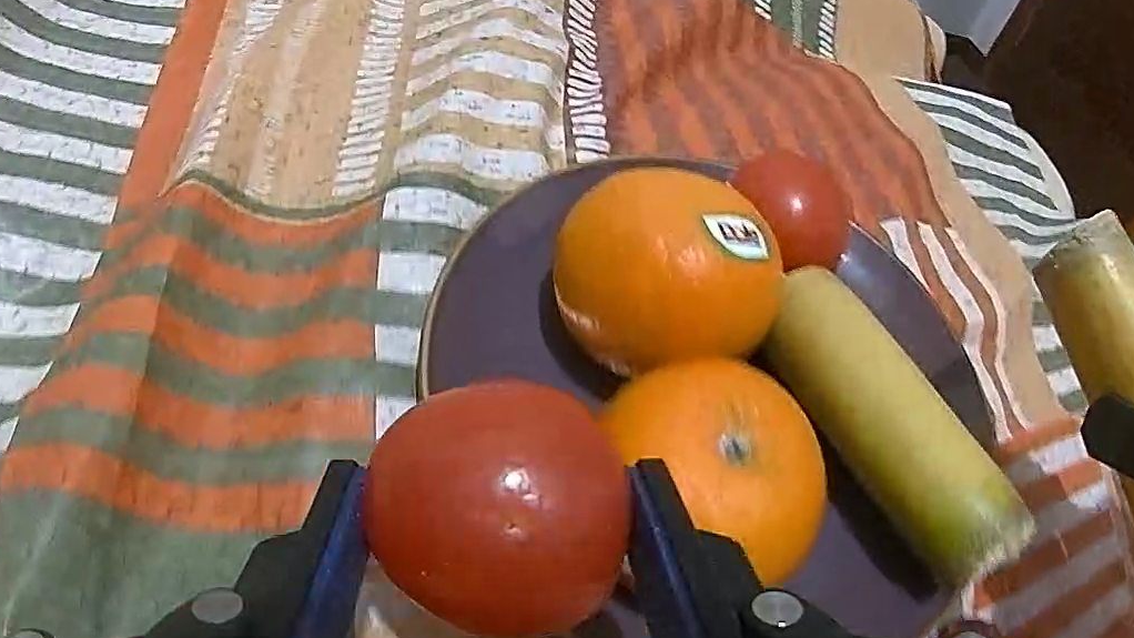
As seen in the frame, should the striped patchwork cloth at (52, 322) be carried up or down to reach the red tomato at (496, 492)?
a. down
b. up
a. down
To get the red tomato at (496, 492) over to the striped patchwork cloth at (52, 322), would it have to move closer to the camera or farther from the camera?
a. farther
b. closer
a. farther
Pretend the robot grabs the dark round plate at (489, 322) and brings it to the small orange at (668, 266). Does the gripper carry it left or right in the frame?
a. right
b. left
a. right
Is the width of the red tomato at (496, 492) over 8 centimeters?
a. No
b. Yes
a. No
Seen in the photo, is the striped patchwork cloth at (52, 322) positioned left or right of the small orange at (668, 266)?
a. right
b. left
b. left
